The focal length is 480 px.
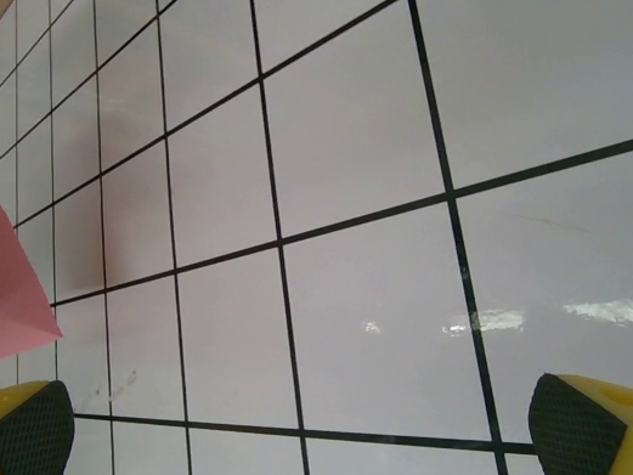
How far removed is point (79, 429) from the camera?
1.319 ft

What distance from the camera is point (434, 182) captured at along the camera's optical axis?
0.210 m

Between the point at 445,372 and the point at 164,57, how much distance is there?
29.3cm

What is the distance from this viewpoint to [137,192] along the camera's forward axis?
36.3 cm

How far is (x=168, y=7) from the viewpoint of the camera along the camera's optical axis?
0.355 meters

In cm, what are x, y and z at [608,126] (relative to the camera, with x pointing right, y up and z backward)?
(10.1, 3.9, -17.0)

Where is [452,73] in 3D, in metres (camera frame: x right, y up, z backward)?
(0.058, 0.071, -0.207)

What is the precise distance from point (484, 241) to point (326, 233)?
8.0 centimetres

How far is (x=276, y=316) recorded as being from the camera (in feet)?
0.867

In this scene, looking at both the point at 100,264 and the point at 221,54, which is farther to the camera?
the point at 100,264

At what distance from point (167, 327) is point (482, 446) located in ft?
0.714

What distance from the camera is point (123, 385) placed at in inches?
14.21

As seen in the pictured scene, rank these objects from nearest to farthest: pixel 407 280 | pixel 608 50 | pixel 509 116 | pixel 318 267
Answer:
pixel 608 50, pixel 509 116, pixel 407 280, pixel 318 267

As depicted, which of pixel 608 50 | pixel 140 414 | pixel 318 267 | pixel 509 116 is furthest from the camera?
pixel 140 414

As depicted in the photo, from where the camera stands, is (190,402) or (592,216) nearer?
(592,216)

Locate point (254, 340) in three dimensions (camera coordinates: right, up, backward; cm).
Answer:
(-3.6, -5.9, -27.4)

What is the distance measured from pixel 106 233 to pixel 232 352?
17.9 centimetres

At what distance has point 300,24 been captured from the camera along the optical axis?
0.868 feet

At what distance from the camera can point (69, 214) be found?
43.7 cm

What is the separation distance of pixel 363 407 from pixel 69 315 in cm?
31.6

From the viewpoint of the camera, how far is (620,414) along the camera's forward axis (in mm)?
74

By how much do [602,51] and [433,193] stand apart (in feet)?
0.258

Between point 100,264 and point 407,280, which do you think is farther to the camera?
point 100,264
